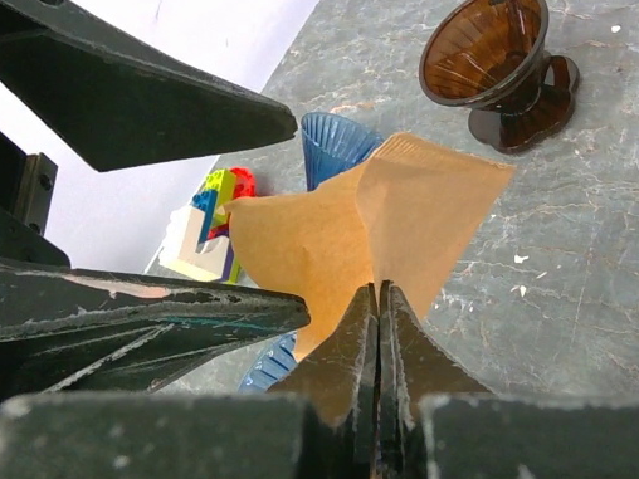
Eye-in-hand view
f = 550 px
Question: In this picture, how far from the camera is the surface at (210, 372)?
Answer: about 59.0 centimetres

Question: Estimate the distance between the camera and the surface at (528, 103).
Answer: about 40.7 centimetres

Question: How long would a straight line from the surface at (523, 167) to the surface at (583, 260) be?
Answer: about 9.7 centimetres

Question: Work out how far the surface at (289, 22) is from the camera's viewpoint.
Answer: about 82.4 centimetres

